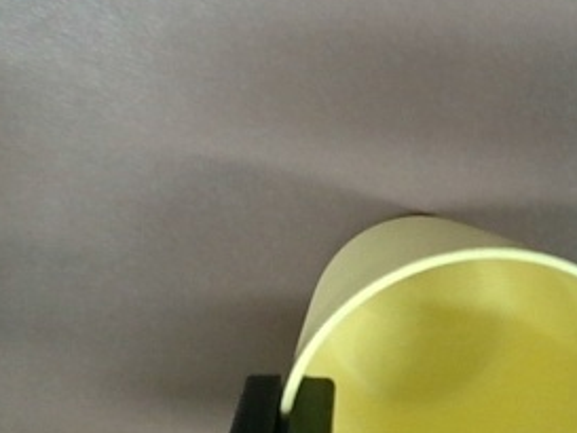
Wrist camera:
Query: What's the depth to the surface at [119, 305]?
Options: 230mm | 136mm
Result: 230mm
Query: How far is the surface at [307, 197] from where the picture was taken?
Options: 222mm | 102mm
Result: 222mm
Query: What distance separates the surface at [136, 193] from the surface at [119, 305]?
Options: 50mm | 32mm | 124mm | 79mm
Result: 32mm
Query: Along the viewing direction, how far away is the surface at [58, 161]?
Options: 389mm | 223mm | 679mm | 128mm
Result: 223mm
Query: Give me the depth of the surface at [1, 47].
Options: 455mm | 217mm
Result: 217mm
